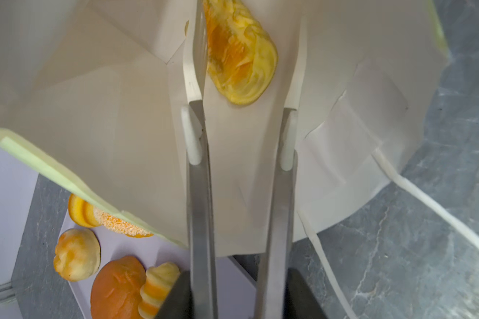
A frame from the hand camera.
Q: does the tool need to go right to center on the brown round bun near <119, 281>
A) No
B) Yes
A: A) No
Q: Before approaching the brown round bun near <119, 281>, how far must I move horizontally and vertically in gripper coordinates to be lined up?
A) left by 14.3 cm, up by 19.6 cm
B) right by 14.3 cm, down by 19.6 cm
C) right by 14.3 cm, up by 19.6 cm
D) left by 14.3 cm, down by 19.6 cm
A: D) left by 14.3 cm, down by 19.6 cm
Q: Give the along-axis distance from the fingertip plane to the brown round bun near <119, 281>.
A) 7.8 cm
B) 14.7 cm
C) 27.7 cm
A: B) 14.7 cm
